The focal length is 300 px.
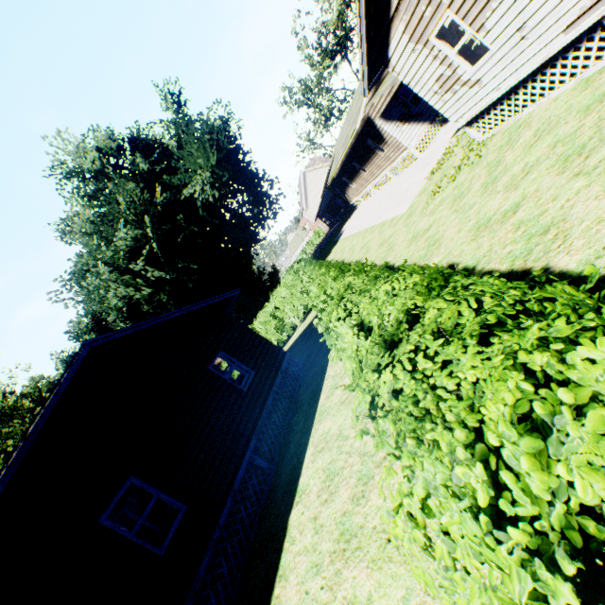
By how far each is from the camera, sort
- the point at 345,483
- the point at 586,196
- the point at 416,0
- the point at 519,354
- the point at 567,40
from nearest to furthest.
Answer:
the point at 519,354
the point at 586,196
the point at 345,483
the point at 567,40
the point at 416,0

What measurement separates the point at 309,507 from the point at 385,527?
2599mm

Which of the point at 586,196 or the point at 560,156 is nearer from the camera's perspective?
the point at 586,196

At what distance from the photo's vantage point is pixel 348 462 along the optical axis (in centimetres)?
620

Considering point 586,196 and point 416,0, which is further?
point 416,0

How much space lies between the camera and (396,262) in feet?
36.9

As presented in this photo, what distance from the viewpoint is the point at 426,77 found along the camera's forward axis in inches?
386

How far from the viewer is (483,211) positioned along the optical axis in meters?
7.57

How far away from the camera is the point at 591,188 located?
189 inches

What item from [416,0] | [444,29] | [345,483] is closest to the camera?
[345,483]

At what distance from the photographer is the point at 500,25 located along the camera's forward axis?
7145 millimetres

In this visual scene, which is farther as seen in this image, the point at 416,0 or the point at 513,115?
the point at 513,115

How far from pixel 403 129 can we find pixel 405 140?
625 millimetres

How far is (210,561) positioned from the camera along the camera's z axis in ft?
23.3

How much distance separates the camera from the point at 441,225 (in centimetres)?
945

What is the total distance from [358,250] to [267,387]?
1134 cm

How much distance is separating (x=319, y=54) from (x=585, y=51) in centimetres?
4273

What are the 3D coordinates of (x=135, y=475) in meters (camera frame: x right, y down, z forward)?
(-4.09, 4.25, 7.42)

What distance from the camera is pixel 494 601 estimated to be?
94 centimetres

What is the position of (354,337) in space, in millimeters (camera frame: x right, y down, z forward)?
(575, 378, 3312)

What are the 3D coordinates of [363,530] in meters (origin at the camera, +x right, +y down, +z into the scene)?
(0.95, 3.56, 4.72)

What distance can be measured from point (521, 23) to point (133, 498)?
888 inches

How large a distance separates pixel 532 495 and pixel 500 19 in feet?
33.2
